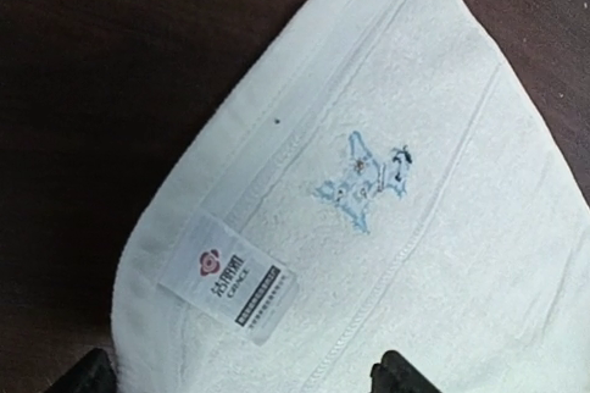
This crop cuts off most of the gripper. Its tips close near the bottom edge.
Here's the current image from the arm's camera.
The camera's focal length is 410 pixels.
Looking at this photo, what's the depth of the towel near (377,198)?
A: 21.2 inches B: 6.5 inches C: 11.8 inches
B
Q: in the gripper frame, how should the end effector translate to align with the towel near (377,198)?
A: left by 2.2 inches, up by 0.2 inches B: right by 2.2 inches, up by 0.2 inches
B
